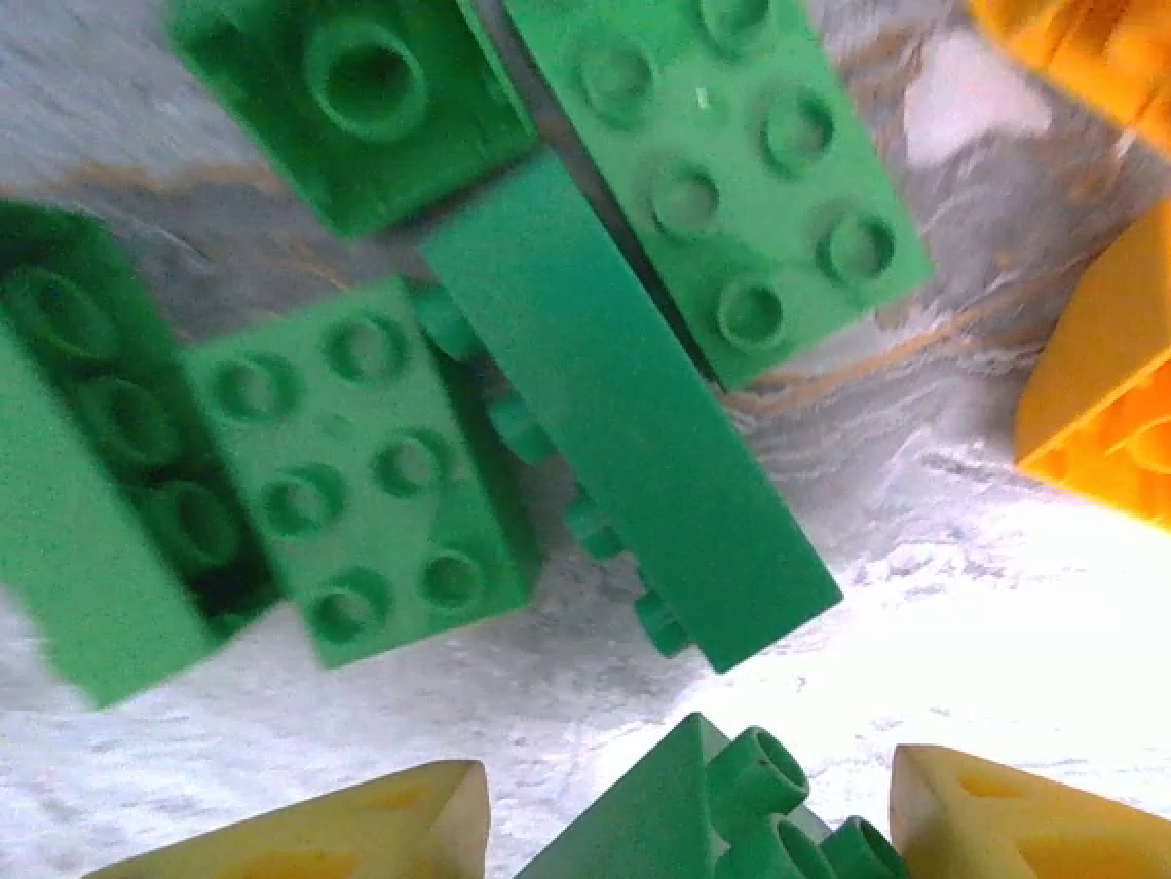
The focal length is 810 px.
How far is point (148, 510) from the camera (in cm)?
10.2
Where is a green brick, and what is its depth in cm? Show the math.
Position in the image: (372, 467)
Opposite edges: (304, 313), (442, 631)
Size in the image = √((442 − 304)² + (631 − 313)²) = 347 px
True size ≈ 4.7 cm
Distance from the camera = focal length × true size / size in the image = 810 × 4.7 / 347 = 11.0 cm
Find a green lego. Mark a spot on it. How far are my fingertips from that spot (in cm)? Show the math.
Where the fingertips would meet: pixel (678, 797), depth ≈ 9.3 cm
Green lego: pixel (613, 395), depth ≈ 9.5 cm
Ahead = object depth − fingertip depth = 9.5 − 9.3 = 0.2 cm
Right of the fingertips ≈ -0.8 cm
Down from the fingertips ≈ -4.7 cm
Distance = √(ahead² + right² + down²) = √(0.2² + (-0.8)² + (-4.7)²) = 4.8 cm
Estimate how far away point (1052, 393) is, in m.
0.12
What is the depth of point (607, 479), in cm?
9.7
